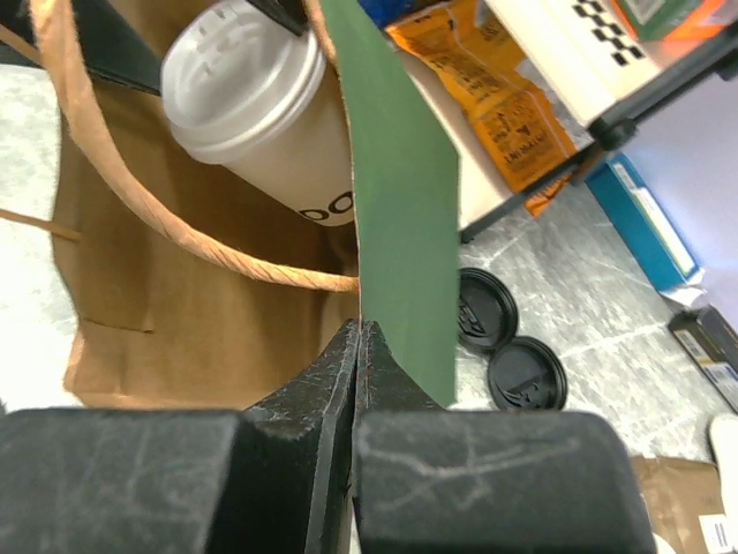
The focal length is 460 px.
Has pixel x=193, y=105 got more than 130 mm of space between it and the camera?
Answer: yes
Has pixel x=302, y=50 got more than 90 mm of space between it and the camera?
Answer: yes
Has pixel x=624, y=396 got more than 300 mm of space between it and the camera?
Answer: yes
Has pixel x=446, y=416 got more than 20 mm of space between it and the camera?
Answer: yes
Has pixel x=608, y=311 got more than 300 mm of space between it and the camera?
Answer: yes
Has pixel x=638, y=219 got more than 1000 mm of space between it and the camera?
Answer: no
